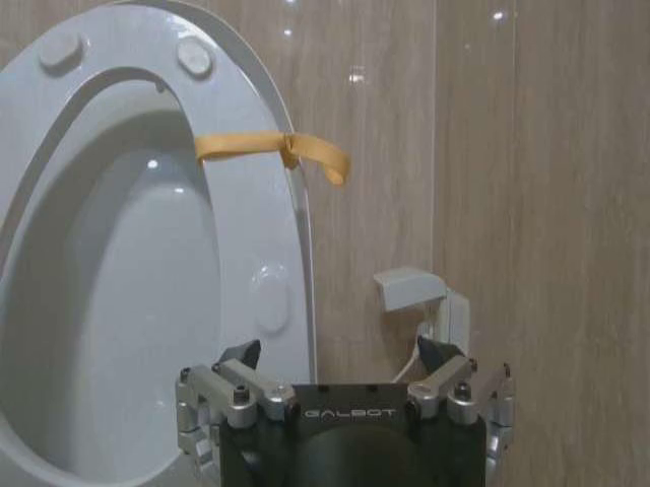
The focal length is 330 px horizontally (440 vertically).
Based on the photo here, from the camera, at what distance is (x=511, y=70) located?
42.7 centimetres

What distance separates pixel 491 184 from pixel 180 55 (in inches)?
16.64

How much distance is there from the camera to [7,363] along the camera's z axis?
287mm

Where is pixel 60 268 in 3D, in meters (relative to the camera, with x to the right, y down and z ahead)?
(-0.275, 0.015, 0.333)

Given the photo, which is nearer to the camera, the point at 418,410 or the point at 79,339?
the point at 418,410

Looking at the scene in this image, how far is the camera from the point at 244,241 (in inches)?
11.77

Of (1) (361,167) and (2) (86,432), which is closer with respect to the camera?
(2) (86,432)

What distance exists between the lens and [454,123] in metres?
0.58

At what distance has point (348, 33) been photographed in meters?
0.57

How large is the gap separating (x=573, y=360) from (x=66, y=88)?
552mm

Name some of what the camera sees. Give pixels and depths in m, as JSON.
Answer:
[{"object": "lid", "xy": [122, 305], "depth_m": 0.357}]

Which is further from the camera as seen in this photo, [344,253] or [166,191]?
[344,253]

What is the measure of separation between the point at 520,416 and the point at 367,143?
1.246 feet

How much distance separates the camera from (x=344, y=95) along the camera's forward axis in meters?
0.56

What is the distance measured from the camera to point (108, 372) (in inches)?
13.66

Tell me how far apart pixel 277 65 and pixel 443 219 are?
1.146 ft

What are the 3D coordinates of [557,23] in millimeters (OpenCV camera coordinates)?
(252, -185, 354)

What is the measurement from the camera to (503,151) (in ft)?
1.47
